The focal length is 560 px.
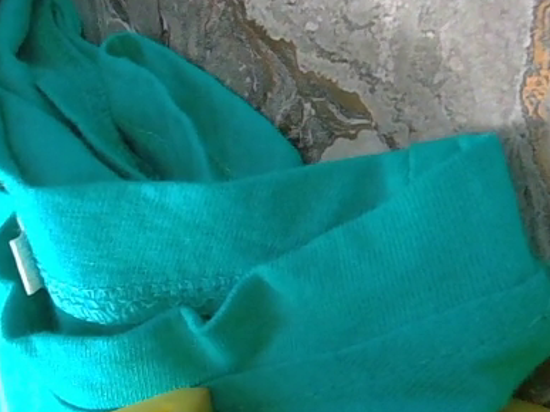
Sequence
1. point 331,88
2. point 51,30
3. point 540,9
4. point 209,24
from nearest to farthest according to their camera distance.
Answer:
point 540,9 → point 331,88 → point 209,24 → point 51,30

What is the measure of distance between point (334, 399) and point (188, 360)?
0.085 feet

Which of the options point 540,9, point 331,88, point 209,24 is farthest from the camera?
point 209,24

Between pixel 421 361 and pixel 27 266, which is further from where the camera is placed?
pixel 27 266

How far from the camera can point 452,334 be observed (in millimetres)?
71

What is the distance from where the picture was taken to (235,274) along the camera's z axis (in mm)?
92

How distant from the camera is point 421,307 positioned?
0.073m

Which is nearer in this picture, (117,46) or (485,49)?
(485,49)

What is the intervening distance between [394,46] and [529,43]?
2.2 centimetres

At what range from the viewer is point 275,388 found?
80mm

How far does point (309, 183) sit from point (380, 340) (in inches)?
1.06

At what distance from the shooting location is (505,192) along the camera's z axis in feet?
0.238

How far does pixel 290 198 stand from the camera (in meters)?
0.089

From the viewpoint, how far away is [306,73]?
104 millimetres

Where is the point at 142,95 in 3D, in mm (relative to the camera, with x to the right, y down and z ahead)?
(-29, -24, 125)

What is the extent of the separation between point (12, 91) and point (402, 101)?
0.094 m

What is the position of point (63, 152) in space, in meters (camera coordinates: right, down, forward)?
(-0.043, -0.011, 0.117)

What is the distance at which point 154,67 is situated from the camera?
12.9cm

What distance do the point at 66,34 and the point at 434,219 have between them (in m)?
0.121

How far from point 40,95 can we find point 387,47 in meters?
0.086

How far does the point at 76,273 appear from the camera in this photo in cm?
10.1

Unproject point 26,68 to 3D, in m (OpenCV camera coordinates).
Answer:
(-0.061, -0.034, 0.140)

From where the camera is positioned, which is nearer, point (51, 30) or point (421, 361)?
point (421, 361)
